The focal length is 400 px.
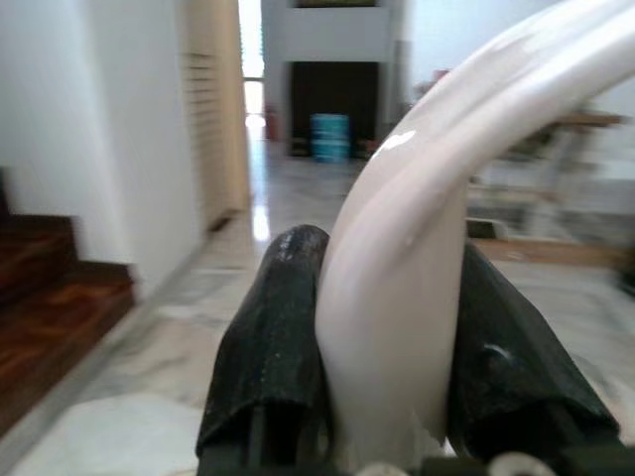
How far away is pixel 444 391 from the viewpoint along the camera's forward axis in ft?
0.20

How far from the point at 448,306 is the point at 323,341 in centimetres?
1.9

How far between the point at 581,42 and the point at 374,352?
1.91 inches

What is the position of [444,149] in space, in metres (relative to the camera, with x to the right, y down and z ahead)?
(0.019, -0.013, 0.061)

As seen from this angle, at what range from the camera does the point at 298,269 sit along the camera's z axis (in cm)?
6.9

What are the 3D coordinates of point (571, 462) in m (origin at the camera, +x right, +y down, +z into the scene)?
(0.037, 0.034, 0.059)

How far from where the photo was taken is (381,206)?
0.06 metres

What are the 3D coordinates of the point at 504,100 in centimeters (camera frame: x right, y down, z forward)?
(2.6, -1.8, 5.5)

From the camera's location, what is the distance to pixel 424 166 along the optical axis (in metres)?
0.06

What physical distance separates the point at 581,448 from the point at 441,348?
0.93 inches

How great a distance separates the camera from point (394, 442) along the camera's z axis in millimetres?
61

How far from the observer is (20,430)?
0.86m

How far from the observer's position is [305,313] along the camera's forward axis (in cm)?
6.1

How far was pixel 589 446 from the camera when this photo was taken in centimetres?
5.7

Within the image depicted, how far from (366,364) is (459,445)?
18 mm

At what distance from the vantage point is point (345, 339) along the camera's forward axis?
5.7 cm
